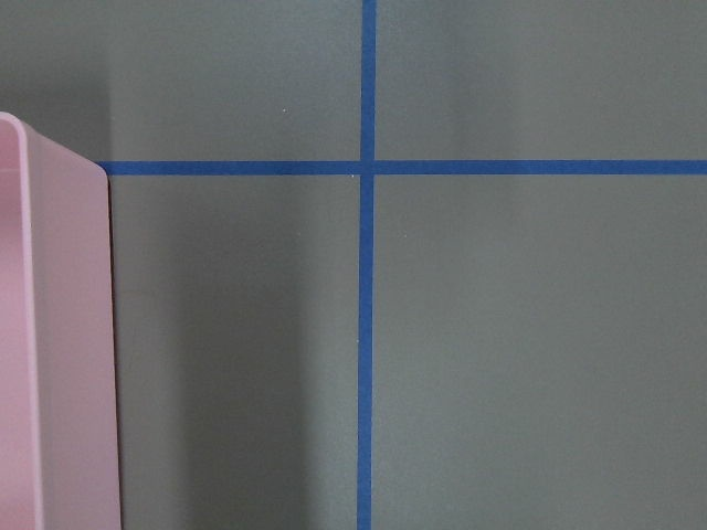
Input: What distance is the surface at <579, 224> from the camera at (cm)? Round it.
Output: 36
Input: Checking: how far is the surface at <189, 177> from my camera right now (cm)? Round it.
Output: 37
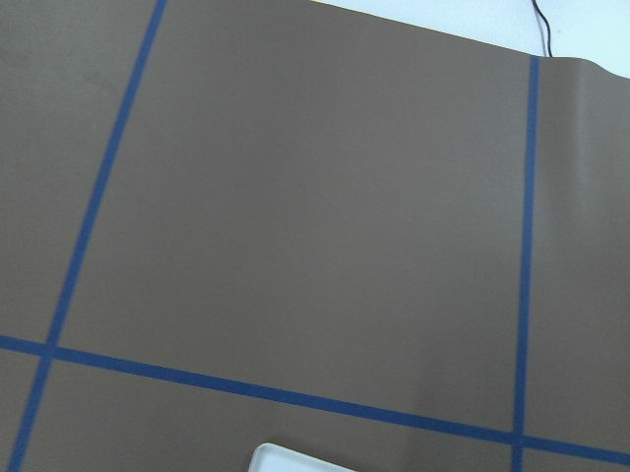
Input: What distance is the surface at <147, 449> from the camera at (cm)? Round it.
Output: 36
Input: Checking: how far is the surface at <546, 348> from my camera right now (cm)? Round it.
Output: 42
